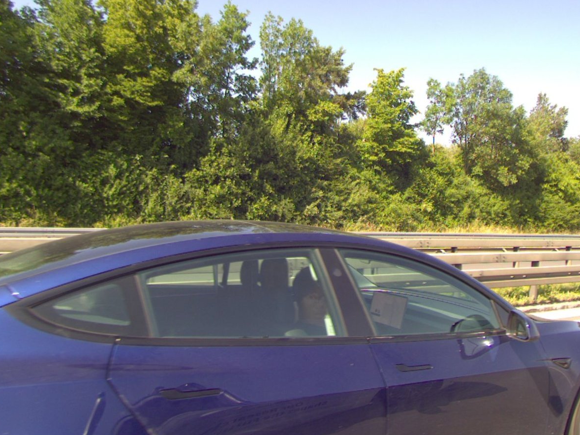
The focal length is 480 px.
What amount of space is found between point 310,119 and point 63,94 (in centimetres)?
1525

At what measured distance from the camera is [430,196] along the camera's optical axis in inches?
1283

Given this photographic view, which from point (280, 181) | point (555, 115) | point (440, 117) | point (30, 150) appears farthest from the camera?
point (555, 115)

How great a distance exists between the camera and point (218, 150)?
83.9ft

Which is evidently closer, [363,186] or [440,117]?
[363,186]

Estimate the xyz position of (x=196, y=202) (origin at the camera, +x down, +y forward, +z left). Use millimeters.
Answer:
(-697, 24872, 4755)

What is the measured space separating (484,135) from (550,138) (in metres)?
13.8

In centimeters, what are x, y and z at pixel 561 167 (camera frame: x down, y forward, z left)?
(-428, 4266, -2434)

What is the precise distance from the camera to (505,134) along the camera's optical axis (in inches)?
1346

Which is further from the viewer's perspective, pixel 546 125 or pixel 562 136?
pixel 562 136

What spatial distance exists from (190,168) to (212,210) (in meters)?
2.30

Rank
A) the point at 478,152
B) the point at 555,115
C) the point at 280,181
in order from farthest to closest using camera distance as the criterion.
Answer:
the point at 555,115, the point at 478,152, the point at 280,181

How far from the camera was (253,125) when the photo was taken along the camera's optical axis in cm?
2759

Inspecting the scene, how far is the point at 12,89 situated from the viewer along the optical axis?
72.2 ft

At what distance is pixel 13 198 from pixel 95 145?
412 cm

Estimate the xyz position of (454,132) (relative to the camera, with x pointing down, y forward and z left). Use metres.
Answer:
(-6.42, 37.85, -13.03)

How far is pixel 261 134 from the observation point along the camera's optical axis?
2731 cm

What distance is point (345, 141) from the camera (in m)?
35.1

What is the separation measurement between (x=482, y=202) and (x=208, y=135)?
2153 cm

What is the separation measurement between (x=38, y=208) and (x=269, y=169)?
1140cm

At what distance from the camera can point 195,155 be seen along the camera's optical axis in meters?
25.2

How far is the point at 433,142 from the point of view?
119 feet

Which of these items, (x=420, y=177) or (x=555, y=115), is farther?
(x=555, y=115)
